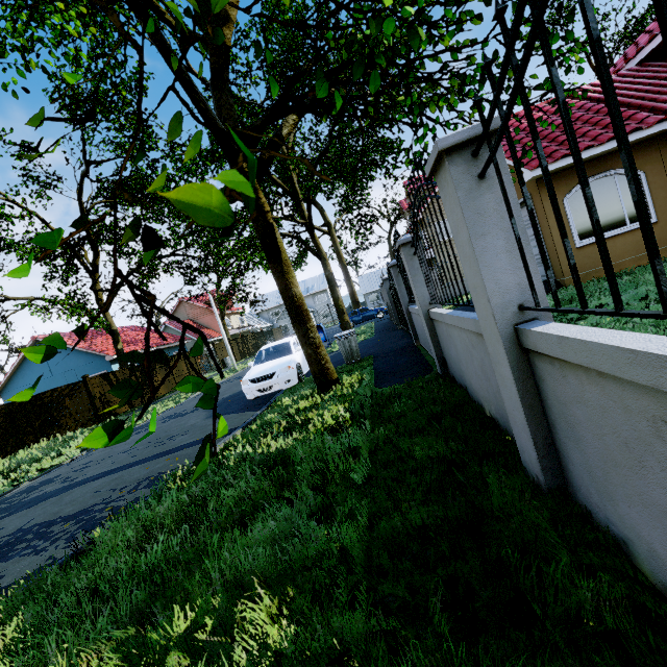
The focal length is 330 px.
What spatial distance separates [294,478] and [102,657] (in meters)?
1.98

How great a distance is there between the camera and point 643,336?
1.30m

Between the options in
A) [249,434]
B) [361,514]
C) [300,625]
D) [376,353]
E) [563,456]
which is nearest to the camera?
[300,625]

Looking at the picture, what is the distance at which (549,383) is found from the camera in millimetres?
2021

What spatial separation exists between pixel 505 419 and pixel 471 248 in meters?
1.87

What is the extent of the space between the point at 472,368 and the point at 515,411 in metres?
1.55

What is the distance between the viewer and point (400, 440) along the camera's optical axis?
13.0 feet

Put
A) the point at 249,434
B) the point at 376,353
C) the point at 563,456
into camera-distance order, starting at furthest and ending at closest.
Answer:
the point at 376,353 > the point at 249,434 > the point at 563,456

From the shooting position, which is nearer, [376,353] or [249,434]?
[249,434]

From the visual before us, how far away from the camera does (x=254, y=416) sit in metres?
7.85

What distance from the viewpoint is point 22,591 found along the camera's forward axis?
3.18 meters

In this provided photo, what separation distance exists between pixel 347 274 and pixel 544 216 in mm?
26572

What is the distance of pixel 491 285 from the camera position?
87.4 inches

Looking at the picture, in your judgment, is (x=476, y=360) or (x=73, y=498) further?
(x=73, y=498)

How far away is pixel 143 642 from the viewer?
2342 millimetres

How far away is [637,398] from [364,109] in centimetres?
512

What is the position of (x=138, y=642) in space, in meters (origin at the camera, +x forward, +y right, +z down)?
(2.14, -1.25, 1.98)

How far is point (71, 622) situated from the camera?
2500 millimetres

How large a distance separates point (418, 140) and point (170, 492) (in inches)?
252

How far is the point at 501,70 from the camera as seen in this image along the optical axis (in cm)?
155

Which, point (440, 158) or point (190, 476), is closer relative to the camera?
point (440, 158)

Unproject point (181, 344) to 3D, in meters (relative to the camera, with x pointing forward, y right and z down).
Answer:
(1.28, -0.58, 0.04)

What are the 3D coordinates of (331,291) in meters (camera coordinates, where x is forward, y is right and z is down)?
(19.00, -0.09, -2.40)
